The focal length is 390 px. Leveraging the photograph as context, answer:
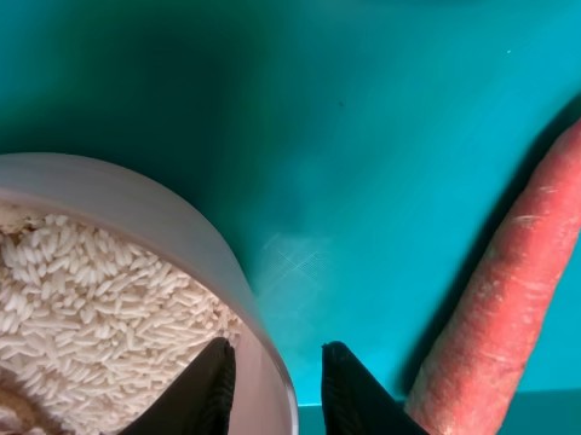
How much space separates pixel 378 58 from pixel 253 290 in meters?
0.077

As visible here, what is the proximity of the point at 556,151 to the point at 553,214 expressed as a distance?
17 millimetres

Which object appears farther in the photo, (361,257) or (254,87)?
(361,257)

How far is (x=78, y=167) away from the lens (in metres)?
0.088

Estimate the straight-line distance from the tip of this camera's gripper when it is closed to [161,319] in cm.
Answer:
3.5

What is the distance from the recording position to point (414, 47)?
98mm

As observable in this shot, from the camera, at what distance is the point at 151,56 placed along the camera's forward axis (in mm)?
92

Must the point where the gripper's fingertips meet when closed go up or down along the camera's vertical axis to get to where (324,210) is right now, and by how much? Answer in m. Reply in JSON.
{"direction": "up", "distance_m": 0.036}

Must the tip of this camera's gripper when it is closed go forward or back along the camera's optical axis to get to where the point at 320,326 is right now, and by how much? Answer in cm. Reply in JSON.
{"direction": "forward", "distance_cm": 4.1}

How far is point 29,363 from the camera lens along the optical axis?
0.333ft

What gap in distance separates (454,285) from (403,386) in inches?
1.94

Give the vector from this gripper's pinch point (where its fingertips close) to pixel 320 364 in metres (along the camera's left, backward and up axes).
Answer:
(-0.014, -0.050, -0.020)

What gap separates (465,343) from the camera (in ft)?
0.405

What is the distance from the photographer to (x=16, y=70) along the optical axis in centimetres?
9.0

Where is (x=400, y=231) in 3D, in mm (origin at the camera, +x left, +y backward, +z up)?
(-33, -122, -4)

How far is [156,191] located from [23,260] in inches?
1.43

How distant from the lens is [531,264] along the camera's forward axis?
11.0cm

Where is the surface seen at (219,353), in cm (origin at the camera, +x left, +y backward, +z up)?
(1.5, -8.3, -2.9)

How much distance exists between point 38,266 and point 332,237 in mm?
80

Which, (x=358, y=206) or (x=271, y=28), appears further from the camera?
(x=358, y=206)

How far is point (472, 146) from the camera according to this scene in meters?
0.111

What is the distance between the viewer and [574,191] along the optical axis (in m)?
0.103

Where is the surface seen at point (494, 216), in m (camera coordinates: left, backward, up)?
(-0.063, -0.123, 0.000)

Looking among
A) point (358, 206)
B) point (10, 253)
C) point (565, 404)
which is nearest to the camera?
point (10, 253)

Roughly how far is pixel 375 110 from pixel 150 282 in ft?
0.245

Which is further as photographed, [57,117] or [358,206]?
[358,206]

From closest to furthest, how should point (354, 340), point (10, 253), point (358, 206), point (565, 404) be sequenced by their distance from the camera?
point (10, 253) → point (358, 206) → point (354, 340) → point (565, 404)
